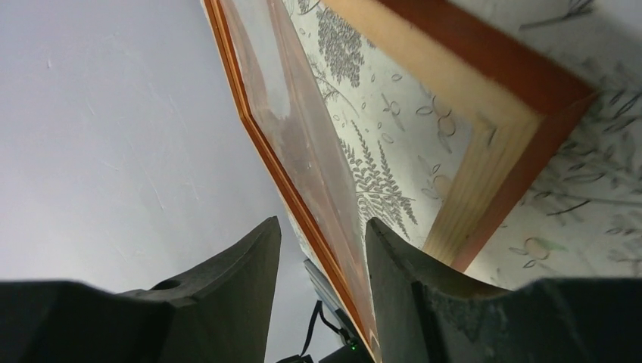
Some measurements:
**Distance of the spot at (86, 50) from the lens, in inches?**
The range from the camera to the spot at (86, 50) is 22.6 inches.

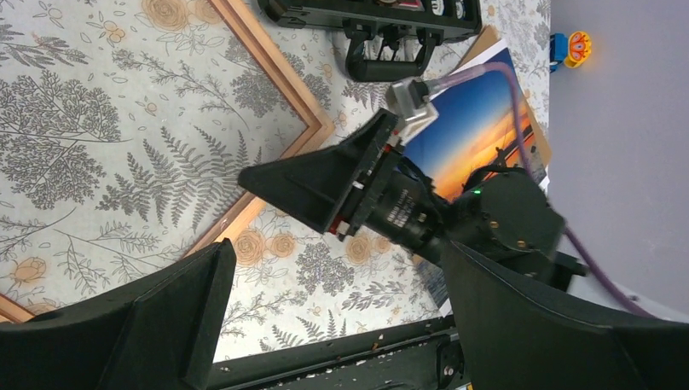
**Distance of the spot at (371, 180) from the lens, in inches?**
The range from the camera to the spot at (371, 180) is 11.2 inches.

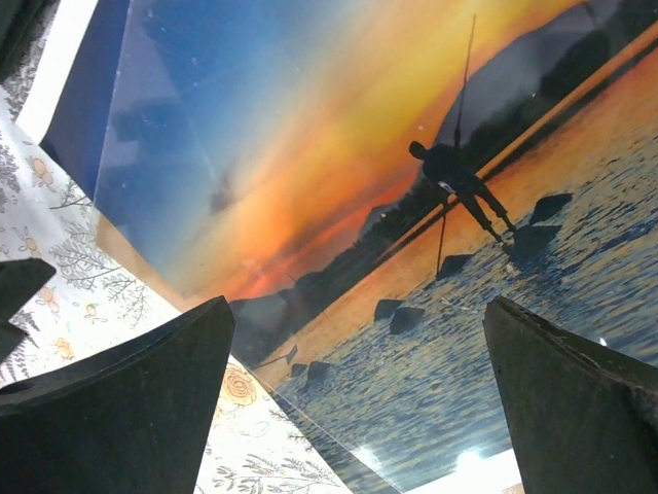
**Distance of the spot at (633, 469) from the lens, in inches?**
The range from the camera to the spot at (633, 469) is 2.5 inches.

